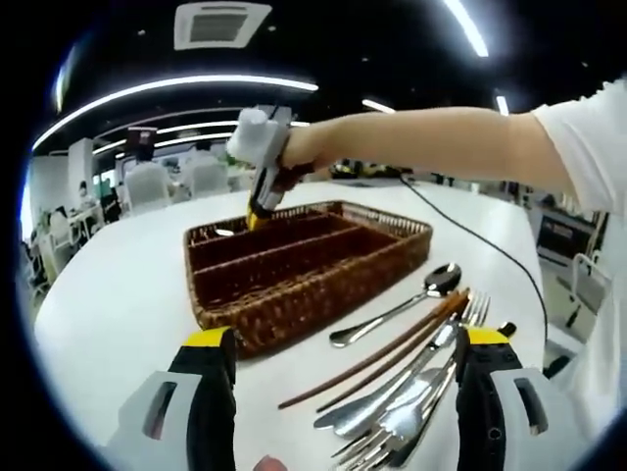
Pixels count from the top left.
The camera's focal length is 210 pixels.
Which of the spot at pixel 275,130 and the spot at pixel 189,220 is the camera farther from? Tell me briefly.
The more distant is the spot at pixel 189,220.
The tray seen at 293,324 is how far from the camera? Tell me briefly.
Depth: 174 mm.
